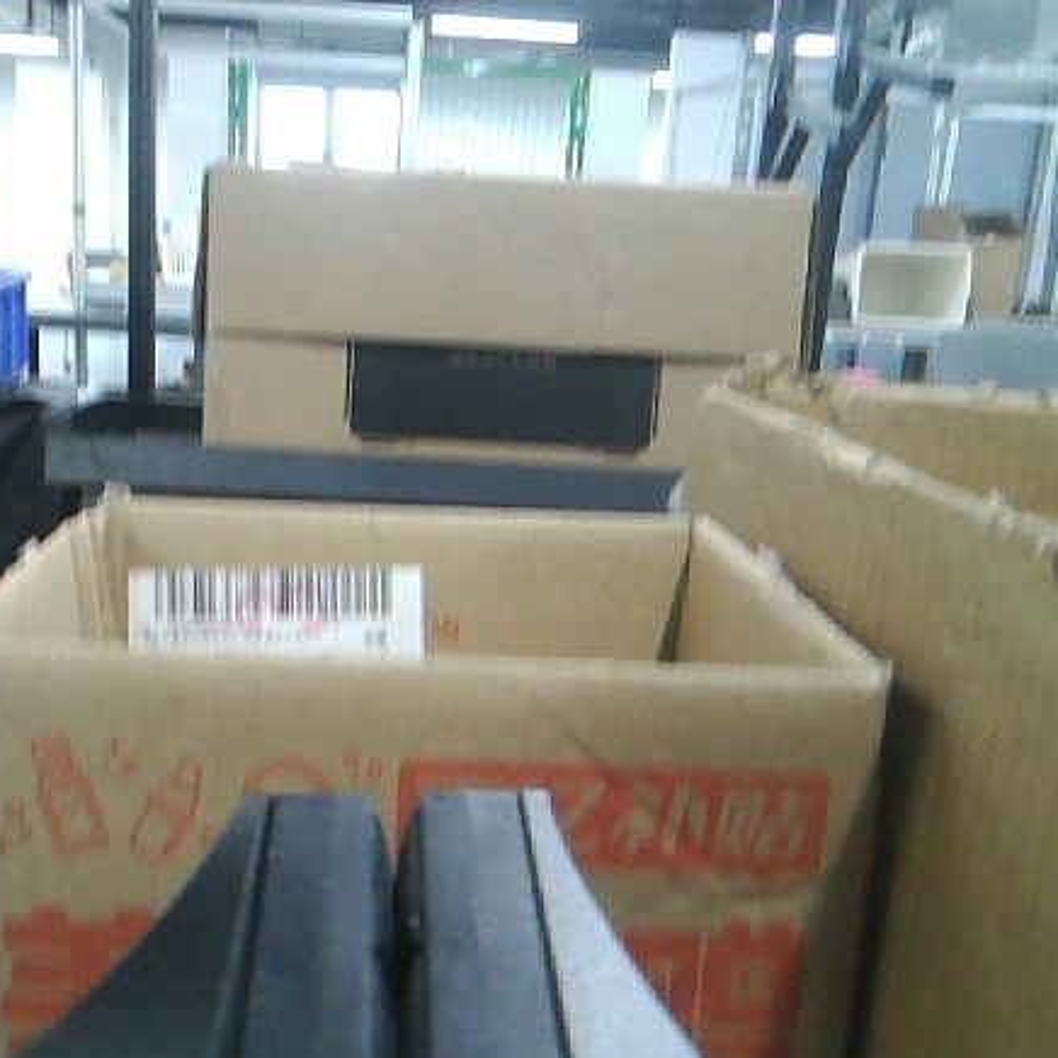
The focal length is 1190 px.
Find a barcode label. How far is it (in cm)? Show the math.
Pixel: (275, 607)
Opposite edges: (132, 610), (423, 610)
Size in pixels = 423 - 132 = 291 px
Actual size ≈ 9.6 cm
Distance from the camera = focal length · actual size / size in pixels = 1190 · 9.6 / 291 = 39.3 cm
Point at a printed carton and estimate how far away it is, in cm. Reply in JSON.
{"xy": [110, 704], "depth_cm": 25.3}
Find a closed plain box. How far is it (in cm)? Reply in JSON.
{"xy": [501, 270], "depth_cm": 87.8}
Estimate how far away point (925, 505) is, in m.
0.26
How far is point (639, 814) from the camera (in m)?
0.26
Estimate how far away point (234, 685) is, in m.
0.25
